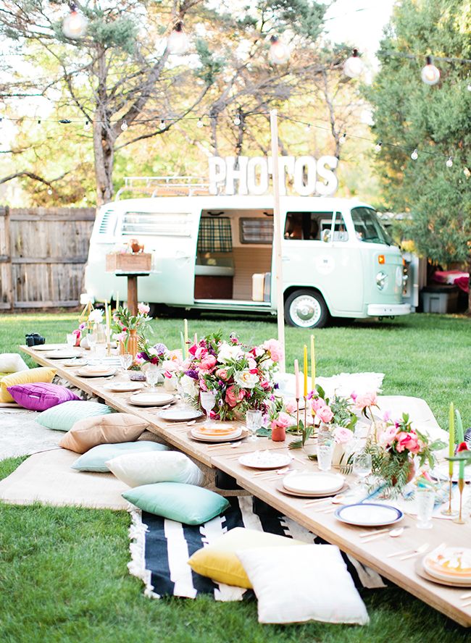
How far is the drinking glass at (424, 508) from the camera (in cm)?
247.3
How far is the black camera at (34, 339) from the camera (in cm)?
704.7
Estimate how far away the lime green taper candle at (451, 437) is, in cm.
258.6
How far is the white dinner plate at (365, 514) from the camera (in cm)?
253.9
